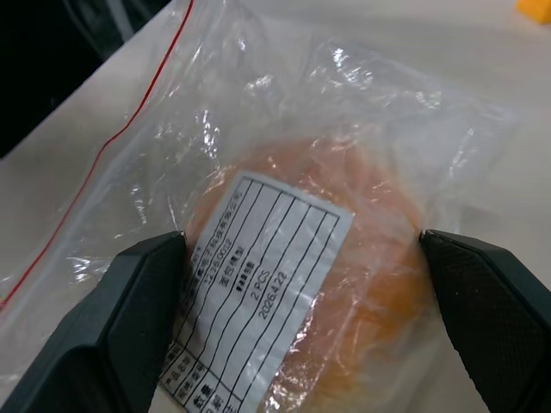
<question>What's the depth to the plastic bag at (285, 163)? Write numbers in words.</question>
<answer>Ninety-one millimetres.</answer>
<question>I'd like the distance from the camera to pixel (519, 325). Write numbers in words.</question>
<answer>Sixty-two millimetres.</answer>
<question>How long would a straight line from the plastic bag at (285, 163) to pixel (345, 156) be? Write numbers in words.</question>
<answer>Seventeen millimetres.</answer>
